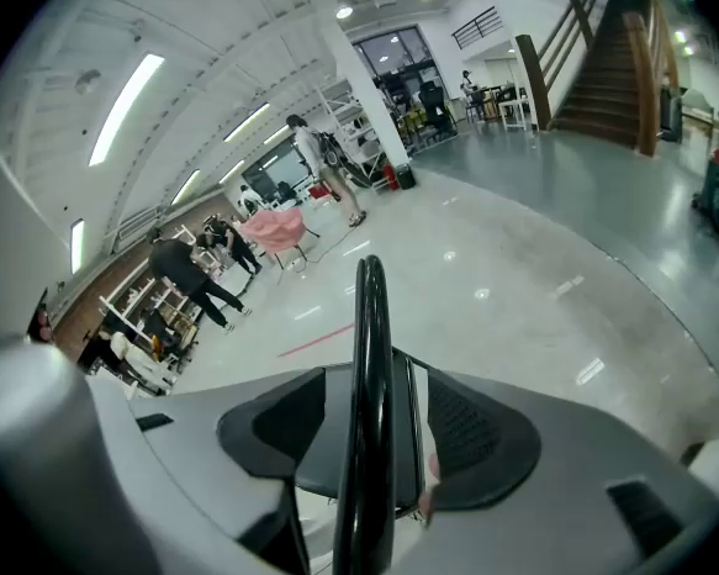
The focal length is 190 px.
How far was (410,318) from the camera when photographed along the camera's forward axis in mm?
1066

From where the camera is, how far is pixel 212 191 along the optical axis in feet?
14.639

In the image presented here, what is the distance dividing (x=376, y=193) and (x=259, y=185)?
3.953 m

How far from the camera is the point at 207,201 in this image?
436.8 cm

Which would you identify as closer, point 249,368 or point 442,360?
point 442,360

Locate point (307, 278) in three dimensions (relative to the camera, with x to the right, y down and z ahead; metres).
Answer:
(-0.595, -0.104, 2.106)

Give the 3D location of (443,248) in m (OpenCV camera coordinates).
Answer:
(0.636, -0.295, 1.314)

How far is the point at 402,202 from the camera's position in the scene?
88.94 inches

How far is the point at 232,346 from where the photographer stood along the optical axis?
2.004 metres

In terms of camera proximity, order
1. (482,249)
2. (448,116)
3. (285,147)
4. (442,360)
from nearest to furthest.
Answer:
(442,360) → (482,249) → (448,116) → (285,147)

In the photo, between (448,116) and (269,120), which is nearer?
(448,116)

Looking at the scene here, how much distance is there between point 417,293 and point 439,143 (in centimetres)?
316.4

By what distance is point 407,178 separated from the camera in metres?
2.442

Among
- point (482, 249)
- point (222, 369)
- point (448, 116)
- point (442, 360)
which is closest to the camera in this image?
point (442, 360)

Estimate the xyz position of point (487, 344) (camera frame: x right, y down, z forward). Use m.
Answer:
(0.592, 0.273, 0.739)

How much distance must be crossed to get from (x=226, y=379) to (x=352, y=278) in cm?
167.0

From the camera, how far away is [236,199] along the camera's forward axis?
495.6 cm

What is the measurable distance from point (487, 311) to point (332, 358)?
37.57 inches

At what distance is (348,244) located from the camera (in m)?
2.162

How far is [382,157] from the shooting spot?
106.94 inches

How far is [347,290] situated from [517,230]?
1.338m

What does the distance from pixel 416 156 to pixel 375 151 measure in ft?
2.318

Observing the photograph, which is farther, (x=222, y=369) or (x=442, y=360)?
(x=222, y=369)
